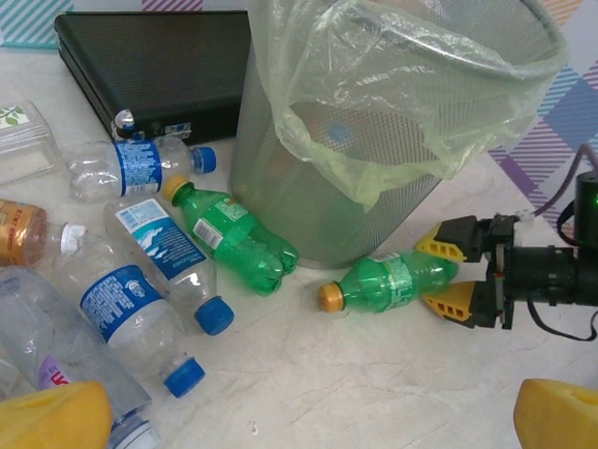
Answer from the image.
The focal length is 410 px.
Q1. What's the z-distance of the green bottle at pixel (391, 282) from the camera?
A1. 0.426 m

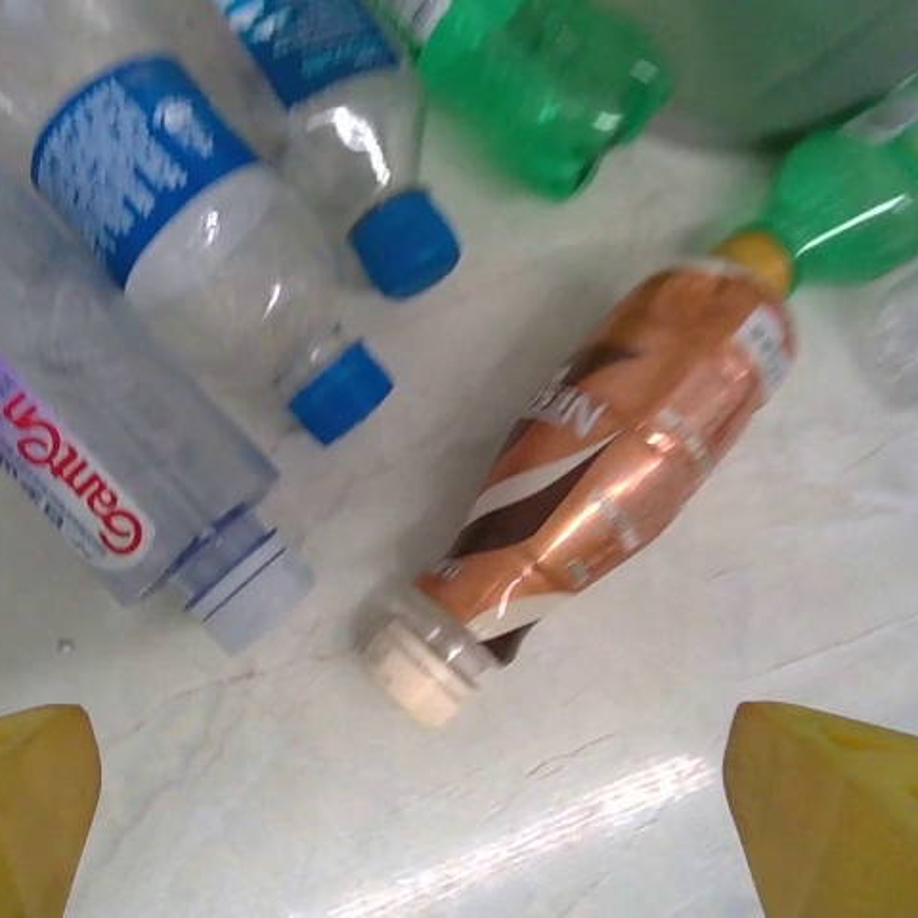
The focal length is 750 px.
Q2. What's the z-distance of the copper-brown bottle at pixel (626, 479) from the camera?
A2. 0.210 m

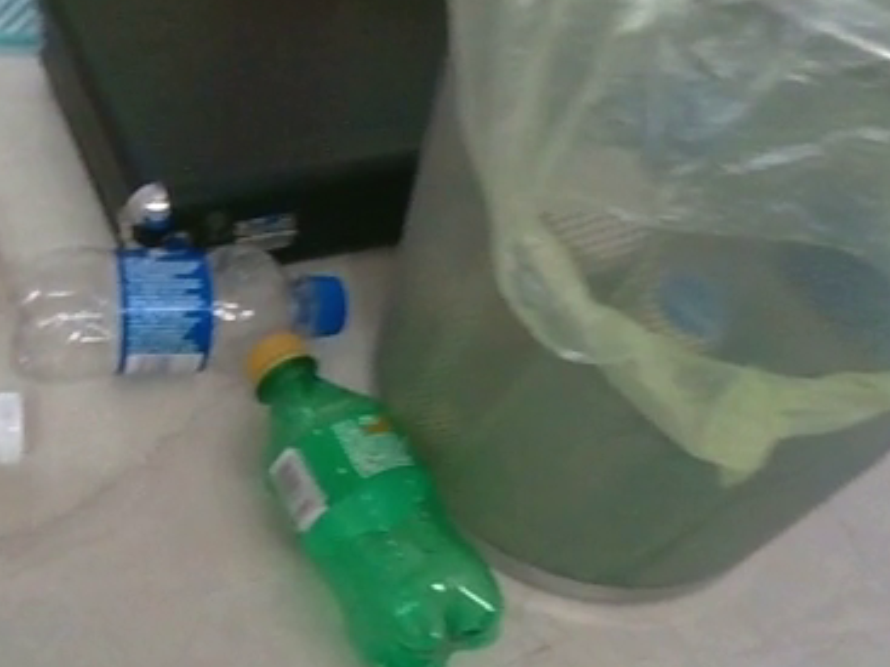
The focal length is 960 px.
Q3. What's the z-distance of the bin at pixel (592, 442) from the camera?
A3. 0.333 m

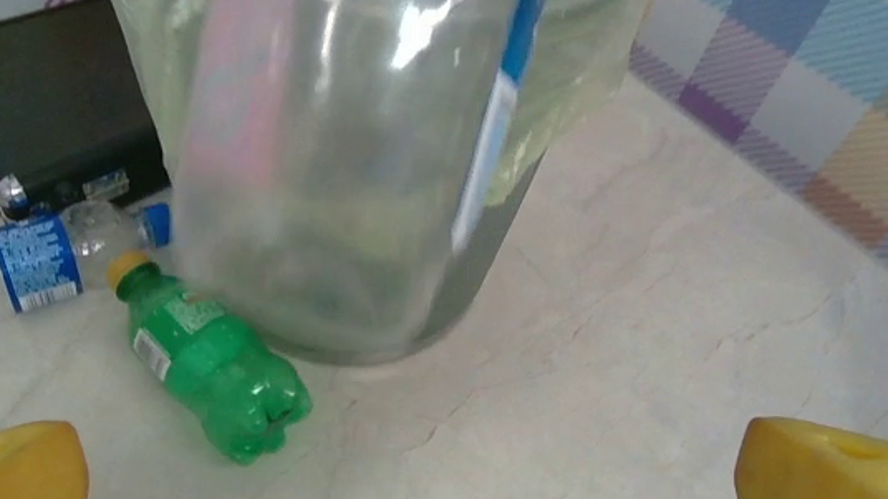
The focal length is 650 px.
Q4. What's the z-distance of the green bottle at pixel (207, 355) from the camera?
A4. 0.375 m

